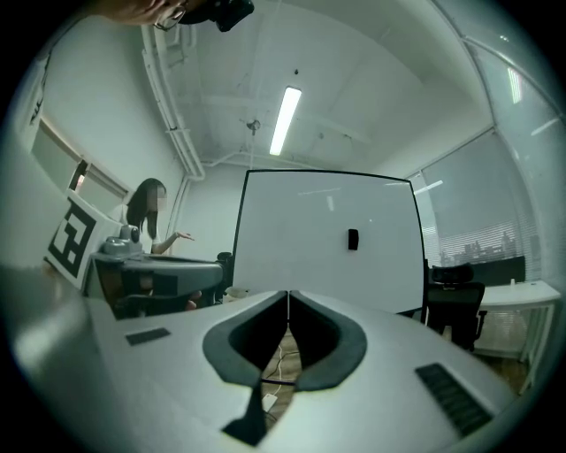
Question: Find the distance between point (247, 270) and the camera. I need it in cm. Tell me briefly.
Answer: Around 67 cm.

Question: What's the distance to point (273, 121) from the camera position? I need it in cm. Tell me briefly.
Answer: The depth is 205 cm.

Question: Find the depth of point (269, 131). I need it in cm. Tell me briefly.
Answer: Approximately 225 cm.

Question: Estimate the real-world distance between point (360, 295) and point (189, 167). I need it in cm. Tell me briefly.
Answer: Straight line: 332 cm.

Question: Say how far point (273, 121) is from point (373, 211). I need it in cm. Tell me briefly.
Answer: Somewhere around 235 cm.

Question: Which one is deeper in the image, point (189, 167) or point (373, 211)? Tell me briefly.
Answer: Point (189, 167) is further.

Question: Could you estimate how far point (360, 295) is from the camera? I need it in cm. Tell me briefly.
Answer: Approximately 59 cm.

